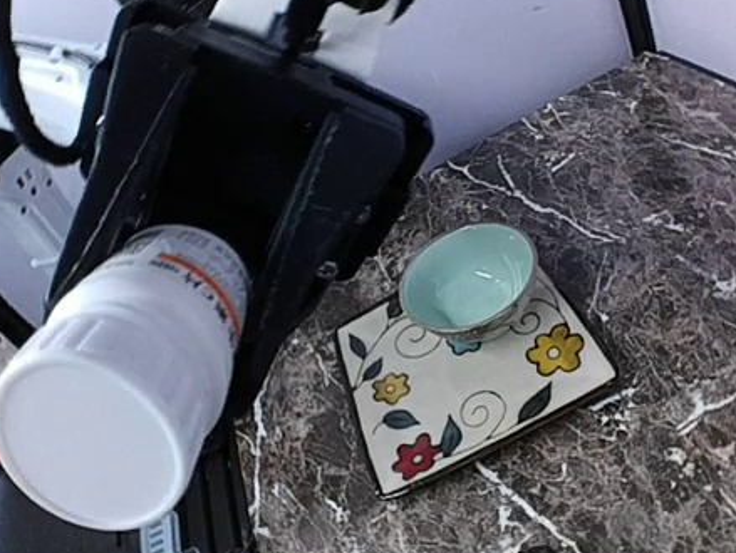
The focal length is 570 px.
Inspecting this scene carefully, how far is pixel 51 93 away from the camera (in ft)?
0.923

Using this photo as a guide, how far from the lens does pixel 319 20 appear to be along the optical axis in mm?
143

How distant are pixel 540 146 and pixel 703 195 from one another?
0.223m

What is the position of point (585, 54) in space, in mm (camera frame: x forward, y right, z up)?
(773, 323, 333)

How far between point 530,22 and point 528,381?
530 millimetres

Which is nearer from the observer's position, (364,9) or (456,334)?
(364,9)

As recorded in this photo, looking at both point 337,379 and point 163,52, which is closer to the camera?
point 163,52

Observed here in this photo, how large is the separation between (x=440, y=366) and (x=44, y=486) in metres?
0.442

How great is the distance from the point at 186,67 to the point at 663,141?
0.593 m

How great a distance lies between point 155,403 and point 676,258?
0.499 meters

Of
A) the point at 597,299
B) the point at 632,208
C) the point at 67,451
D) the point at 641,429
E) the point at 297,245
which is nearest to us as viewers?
the point at 67,451

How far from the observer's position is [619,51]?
78.5 cm

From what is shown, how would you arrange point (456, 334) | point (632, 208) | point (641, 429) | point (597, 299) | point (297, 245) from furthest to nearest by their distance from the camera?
point (632, 208), point (597, 299), point (456, 334), point (641, 429), point (297, 245)

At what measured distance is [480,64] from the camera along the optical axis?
0.738 m

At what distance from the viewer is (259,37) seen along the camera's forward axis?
0.505 ft

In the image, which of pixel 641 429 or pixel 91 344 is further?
pixel 641 429

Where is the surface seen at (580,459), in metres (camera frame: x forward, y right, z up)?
(0.383, 0.154, -0.133)

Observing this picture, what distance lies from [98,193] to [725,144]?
622mm

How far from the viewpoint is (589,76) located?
2.597 feet

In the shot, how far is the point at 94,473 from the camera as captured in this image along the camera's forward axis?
2.67 inches

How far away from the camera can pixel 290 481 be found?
48.7 centimetres

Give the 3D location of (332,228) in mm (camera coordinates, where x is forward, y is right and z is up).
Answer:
(124, -8, 10)

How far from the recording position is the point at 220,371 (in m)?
0.086
